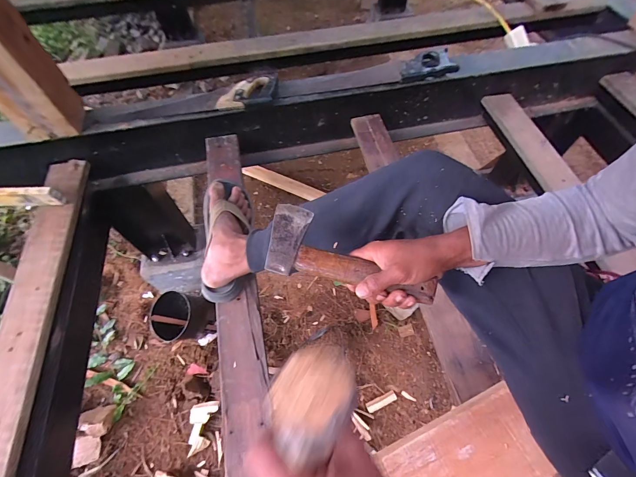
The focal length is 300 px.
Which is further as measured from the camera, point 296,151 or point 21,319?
point 296,151

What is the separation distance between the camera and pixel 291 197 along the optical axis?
179.6cm

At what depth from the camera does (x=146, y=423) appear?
1309 millimetres

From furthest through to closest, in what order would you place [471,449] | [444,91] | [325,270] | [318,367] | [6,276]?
[6,276] > [444,91] > [471,449] > [325,270] > [318,367]

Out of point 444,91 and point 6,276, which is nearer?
point 444,91

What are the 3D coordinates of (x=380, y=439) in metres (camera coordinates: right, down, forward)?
(0.241, 0.780, 1.178)

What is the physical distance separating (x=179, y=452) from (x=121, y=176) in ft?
3.596

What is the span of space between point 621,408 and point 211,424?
4.448 ft

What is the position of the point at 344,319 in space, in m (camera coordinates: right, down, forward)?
(0.128, 0.381, 1.439)

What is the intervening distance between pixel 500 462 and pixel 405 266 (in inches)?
13.62

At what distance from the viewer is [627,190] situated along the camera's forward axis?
0.311 meters

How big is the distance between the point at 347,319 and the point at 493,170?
101.5 centimetres

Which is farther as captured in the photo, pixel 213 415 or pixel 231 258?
pixel 213 415

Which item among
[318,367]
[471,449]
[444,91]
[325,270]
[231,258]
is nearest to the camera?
[318,367]

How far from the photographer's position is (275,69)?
3.481 feet

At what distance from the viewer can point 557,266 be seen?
0.408 metres

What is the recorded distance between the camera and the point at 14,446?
1.793 ft

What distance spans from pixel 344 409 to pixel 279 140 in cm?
91.5

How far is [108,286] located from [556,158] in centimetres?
202.6

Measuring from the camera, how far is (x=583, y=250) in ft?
1.247

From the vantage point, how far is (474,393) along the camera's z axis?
1.839 ft

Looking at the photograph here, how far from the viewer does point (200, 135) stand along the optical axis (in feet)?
2.983

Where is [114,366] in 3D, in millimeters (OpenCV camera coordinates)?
(-942, 594, 1419)
